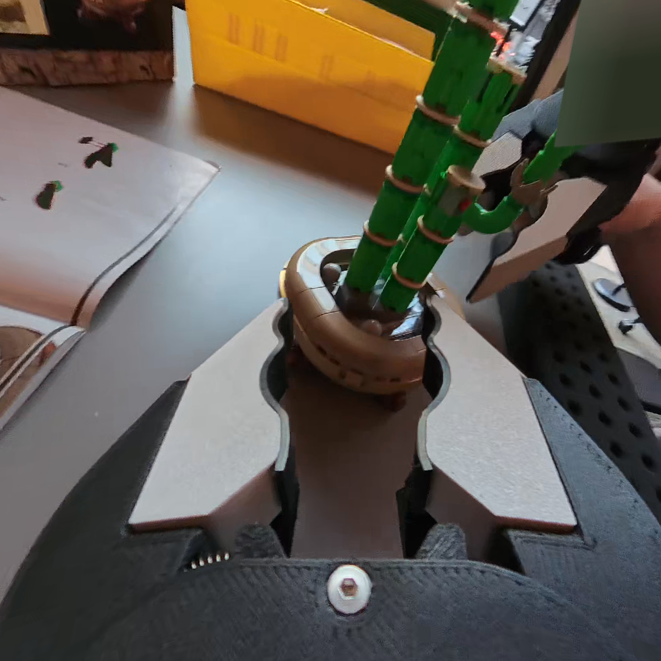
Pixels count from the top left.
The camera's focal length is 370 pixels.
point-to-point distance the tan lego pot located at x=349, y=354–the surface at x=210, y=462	81 mm
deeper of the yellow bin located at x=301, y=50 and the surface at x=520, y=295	the yellow bin located at x=301, y=50
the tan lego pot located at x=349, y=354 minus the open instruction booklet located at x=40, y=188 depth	-98 mm
